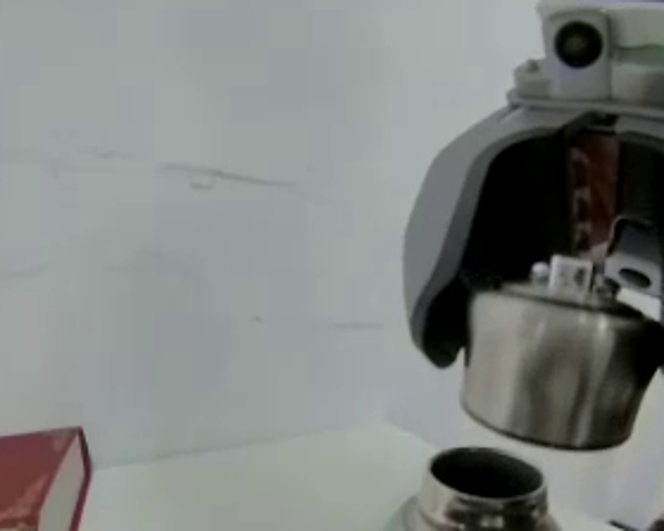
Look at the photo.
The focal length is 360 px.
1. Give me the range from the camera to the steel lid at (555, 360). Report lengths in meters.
Around 0.057 meters
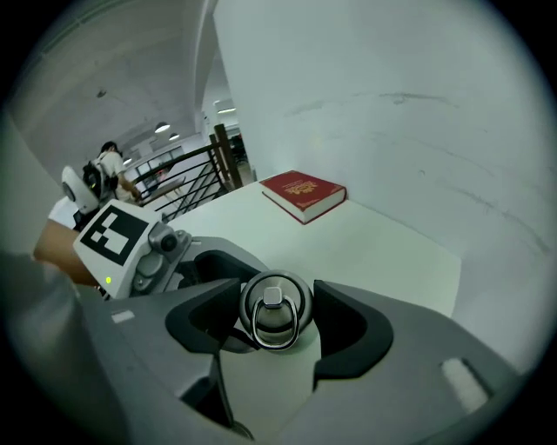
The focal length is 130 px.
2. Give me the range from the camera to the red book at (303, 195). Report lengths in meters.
Around 0.364 meters
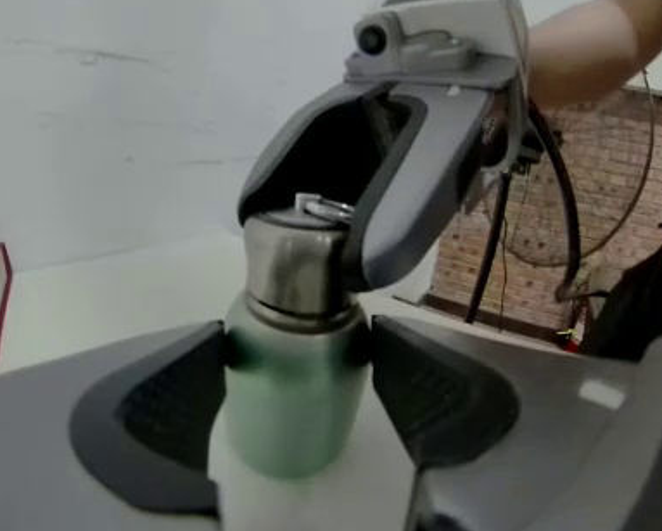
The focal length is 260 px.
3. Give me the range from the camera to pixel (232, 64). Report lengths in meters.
Around 0.347 meters
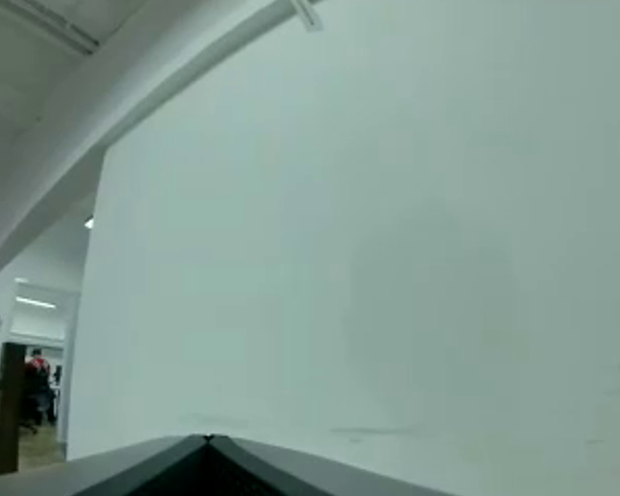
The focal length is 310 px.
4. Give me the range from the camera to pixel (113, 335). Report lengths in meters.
Around 0.775 meters
